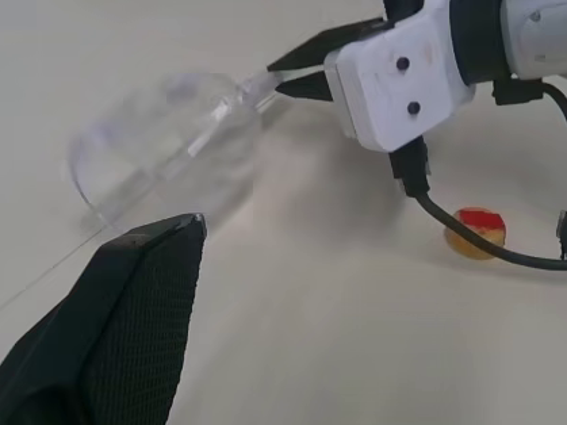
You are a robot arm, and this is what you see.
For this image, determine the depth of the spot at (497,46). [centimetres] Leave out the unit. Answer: 23.2
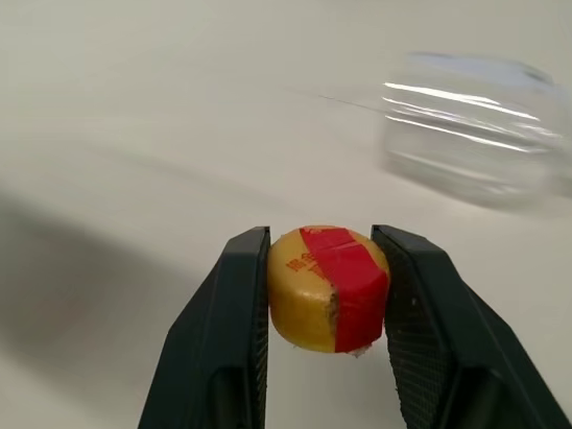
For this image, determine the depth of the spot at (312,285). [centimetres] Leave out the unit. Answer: 7.7
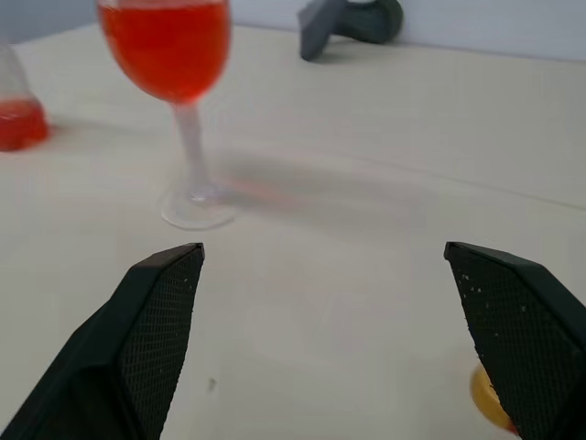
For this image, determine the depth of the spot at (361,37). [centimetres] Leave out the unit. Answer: 59.8
